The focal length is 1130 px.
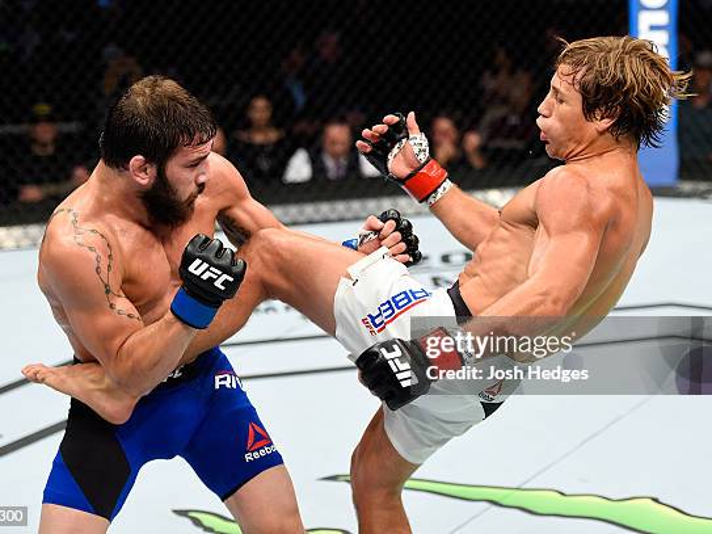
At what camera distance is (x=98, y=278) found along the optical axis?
2256mm

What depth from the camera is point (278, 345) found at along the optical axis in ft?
14.6

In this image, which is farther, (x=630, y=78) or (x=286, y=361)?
(x=286, y=361)

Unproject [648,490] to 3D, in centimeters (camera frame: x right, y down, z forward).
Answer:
(81, 61, 312)

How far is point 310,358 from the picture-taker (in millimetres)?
4302

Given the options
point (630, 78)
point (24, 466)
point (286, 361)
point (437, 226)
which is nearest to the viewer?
point (630, 78)

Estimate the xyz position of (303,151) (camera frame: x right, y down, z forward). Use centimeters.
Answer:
(-32, -70, 687)

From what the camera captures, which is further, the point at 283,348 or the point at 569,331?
the point at 283,348

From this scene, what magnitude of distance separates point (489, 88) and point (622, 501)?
469 cm

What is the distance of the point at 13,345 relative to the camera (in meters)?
4.53

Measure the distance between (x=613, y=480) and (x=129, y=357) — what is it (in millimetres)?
1565

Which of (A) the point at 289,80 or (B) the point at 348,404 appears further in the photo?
(A) the point at 289,80

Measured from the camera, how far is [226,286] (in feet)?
6.92

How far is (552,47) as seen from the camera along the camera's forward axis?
7.48 metres

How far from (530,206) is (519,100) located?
505cm

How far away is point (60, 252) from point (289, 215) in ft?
14.2

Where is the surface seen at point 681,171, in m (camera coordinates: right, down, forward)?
(2.10, -0.62, 7.32)

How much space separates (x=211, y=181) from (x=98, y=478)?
2.35 ft

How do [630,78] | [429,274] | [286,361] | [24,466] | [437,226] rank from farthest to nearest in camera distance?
[437,226] → [429,274] → [286,361] → [24,466] → [630,78]

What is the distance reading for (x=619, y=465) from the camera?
3294 millimetres

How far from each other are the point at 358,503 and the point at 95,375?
0.70 meters

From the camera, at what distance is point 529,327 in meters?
2.27

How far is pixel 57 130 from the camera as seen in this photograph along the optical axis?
259 inches
